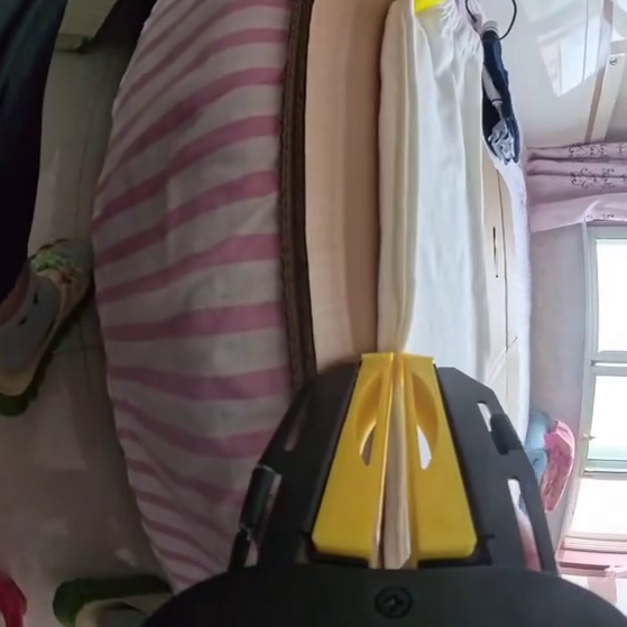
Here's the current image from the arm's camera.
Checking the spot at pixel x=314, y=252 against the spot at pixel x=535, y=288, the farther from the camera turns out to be the spot at pixel x=535, y=288.
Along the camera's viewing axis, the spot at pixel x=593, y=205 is 1.88 metres out.
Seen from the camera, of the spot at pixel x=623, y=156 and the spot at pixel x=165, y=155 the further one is the spot at pixel x=623, y=156.
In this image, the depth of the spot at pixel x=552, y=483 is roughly 1.79 metres.
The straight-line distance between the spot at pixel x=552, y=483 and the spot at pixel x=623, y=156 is 2.98 metres.
